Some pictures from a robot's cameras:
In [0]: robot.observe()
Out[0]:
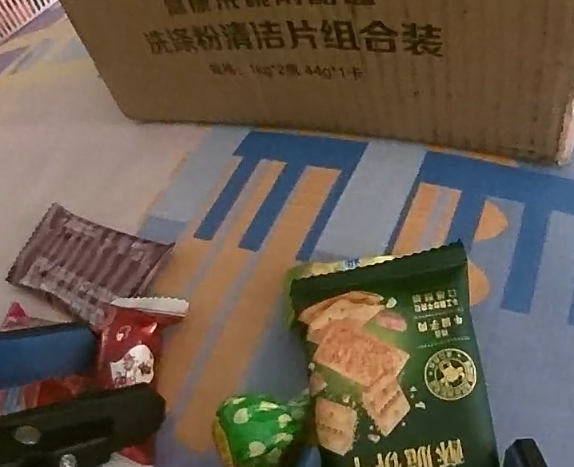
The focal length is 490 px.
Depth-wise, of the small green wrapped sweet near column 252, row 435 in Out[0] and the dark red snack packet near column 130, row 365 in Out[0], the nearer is the small green wrapped sweet.
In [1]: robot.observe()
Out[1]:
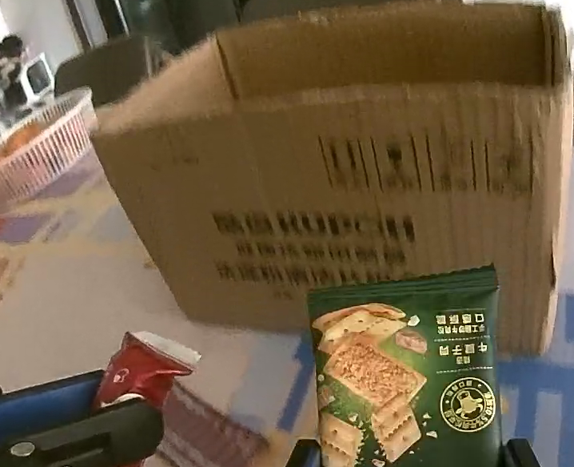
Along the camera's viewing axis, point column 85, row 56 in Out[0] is 15.2 inches out.
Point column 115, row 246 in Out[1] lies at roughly 18.0 inches from the camera.
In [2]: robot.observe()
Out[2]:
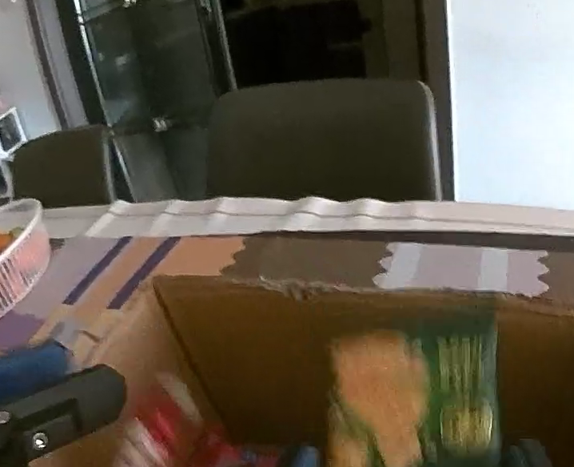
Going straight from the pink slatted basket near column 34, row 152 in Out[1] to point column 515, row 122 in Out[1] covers 26.8 inches.
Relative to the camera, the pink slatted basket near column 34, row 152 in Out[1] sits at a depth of 25.7 inches.
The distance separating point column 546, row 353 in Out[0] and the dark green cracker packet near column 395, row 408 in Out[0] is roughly 2.0 inches.
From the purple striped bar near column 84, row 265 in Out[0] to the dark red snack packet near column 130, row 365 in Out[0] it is 3.0 inches.
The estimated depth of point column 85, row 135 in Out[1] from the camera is 28.8 inches.
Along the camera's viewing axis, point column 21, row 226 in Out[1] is 23.8 inches out.
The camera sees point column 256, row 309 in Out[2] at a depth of 9.2 inches.
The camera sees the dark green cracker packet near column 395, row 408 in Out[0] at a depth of 4.5 inches.
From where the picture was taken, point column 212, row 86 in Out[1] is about 13.6 inches away.
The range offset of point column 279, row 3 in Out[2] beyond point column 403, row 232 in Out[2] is 106.4 inches.
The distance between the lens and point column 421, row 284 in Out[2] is 17.2 inches.
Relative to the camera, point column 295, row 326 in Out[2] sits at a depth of 9.0 inches.
